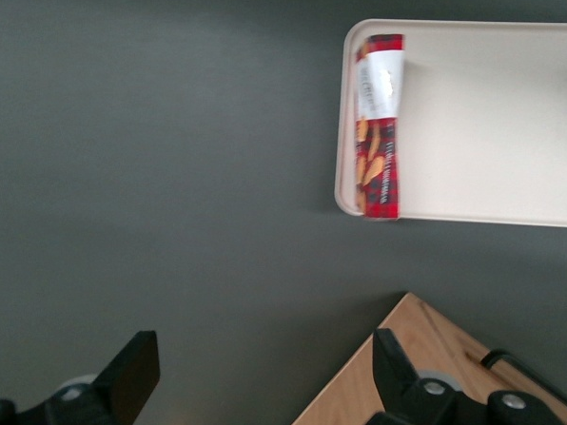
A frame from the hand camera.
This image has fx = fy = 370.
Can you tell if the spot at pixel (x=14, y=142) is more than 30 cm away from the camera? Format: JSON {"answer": true}
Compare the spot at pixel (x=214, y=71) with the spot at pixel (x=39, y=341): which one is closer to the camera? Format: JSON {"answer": "spot at pixel (x=214, y=71)"}
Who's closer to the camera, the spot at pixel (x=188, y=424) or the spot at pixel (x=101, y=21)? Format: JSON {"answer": "spot at pixel (x=101, y=21)"}
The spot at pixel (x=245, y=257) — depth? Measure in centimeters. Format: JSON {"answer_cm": 58.0}
